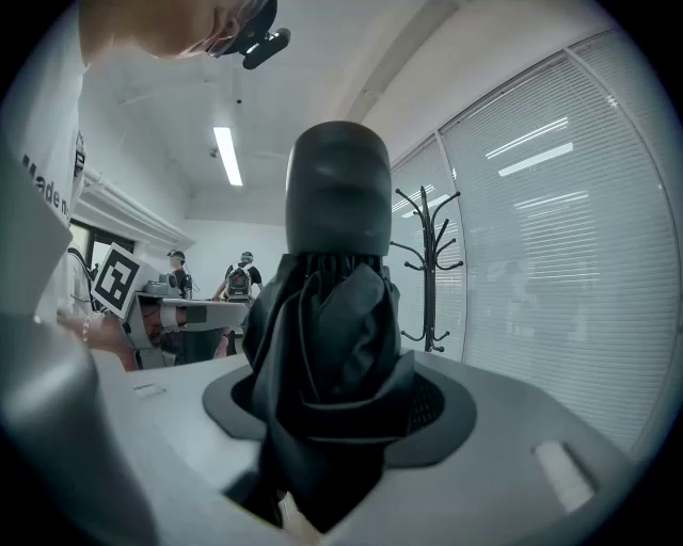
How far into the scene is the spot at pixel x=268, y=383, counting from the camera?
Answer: 6.1 centimetres
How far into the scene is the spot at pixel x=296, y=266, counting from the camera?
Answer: 8.1 centimetres
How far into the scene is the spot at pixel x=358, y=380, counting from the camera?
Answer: 7.2 centimetres
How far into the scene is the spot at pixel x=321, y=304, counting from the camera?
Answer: 7.5 centimetres
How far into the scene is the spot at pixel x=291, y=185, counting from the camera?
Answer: 8.7 centimetres
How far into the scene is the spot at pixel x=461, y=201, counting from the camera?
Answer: 94.5 centimetres
